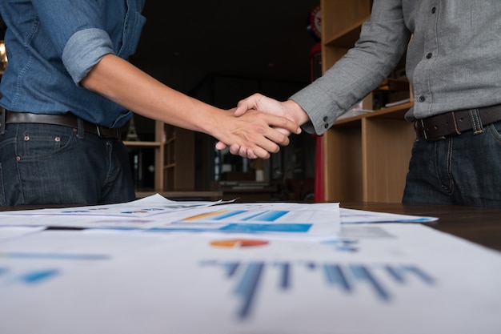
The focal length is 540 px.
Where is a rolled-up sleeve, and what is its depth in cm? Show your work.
Position in the image: (86, 51)
Edge pixels: (68, 72), (104, 31)
Size in the image = √((104 - 68)² + (72 - 31)²) = 55 px
True size ≈ 11.0 cm
Distance from the camera = focal length · true size / size in the image = 540 · 11.0 / 55 = 108.0 cm
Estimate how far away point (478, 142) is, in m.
1.11
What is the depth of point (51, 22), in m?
1.13
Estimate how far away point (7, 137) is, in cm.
122.6
